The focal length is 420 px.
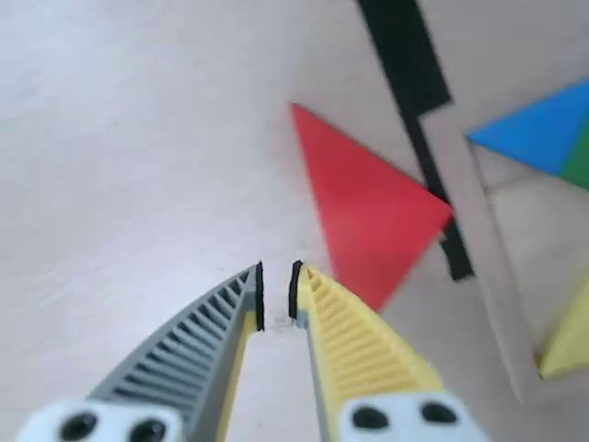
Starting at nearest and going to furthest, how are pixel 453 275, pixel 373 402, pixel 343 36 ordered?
pixel 373 402 < pixel 343 36 < pixel 453 275

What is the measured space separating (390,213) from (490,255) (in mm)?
40

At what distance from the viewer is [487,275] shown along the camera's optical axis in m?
0.16

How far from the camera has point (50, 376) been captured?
7.21 inches

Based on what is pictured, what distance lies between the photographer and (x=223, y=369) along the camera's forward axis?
0.294 ft

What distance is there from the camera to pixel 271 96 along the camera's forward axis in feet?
0.48

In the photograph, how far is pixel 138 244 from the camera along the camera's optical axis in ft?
0.54

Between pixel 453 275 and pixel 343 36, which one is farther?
pixel 453 275

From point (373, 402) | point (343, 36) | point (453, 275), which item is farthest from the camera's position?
point (453, 275)

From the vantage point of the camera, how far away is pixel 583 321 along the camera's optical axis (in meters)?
0.16

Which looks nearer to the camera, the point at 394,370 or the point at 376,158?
the point at 394,370

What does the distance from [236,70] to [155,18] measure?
0.102 feet

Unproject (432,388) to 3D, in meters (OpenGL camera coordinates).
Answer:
(0.029, -0.033, -0.082)

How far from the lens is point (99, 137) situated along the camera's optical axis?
0.502 ft

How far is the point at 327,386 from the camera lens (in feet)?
0.27

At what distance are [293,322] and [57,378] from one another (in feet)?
0.35

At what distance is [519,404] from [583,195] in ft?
0.30

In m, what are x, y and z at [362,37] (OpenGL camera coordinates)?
(0.026, 0.059, -0.139)

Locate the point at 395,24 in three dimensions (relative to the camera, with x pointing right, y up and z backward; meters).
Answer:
(0.036, 0.062, -0.137)

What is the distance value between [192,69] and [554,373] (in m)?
0.18

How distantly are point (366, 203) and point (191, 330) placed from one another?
0.280 feet

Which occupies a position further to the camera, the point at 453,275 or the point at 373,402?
the point at 453,275

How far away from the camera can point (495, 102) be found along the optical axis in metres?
0.14
